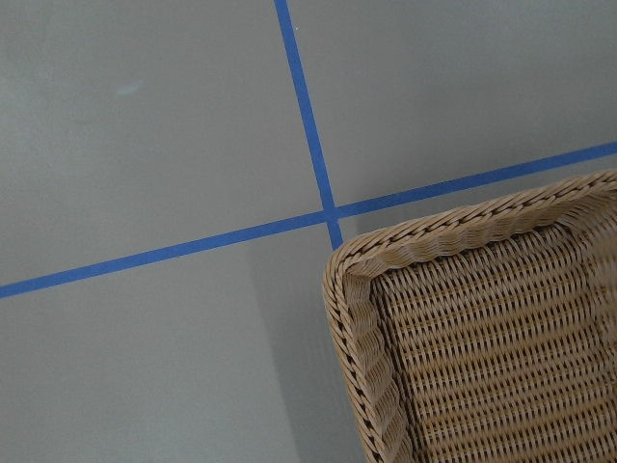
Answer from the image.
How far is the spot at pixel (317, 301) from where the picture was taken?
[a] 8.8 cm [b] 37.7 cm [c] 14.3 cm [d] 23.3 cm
b

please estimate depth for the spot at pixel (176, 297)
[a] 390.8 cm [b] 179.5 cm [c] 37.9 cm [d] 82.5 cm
c

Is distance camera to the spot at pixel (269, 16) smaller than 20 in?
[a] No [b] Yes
b

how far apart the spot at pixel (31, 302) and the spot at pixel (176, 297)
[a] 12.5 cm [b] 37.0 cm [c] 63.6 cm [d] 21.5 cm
a

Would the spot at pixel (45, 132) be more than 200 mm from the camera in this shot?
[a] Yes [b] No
a

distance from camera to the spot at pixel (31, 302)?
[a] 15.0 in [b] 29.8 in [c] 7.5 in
a

